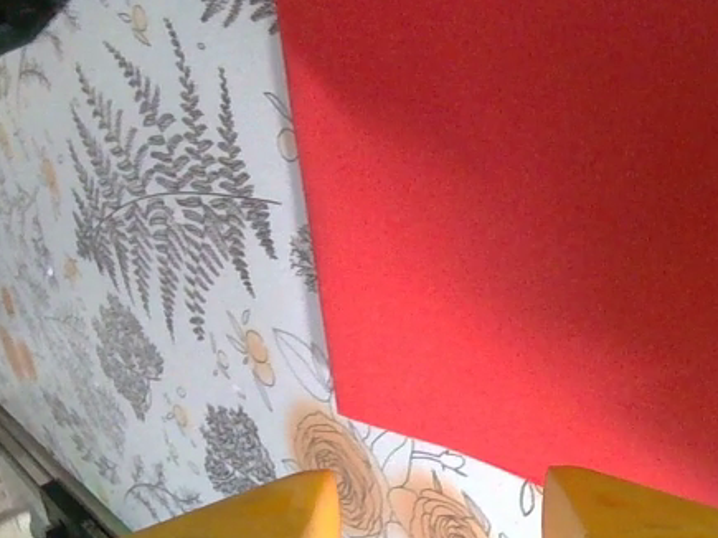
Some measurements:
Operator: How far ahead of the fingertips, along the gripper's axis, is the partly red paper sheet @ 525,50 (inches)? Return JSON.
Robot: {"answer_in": 1.4}
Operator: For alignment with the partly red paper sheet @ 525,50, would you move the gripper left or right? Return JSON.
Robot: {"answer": "right"}
